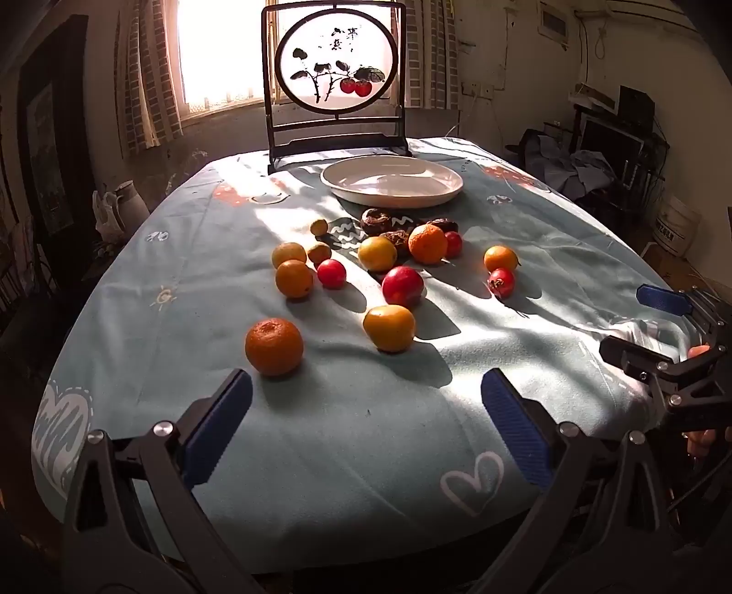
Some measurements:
For a viewer looking at a mirror reflection of this photo, which item sits on the right-hand side, the red apple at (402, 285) or the big orange at (273, 343)?
A. the red apple
B. the big orange
Answer:
B
If the red apple and the big orange at (273, 343) were swept rightward together in the camera's view, which of the red apple or the big orange at (273, 343) would be at the back, liable to be bumped from behind?
A. the red apple
B. the big orange
Answer:
B
If a torch held at the camera lights two identical objects, which ends up lit more strongly, the big orange at (273, 343) or the small red fruit at (331, 273)?
A. the big orange
B. the small red fruit
Answer:
A
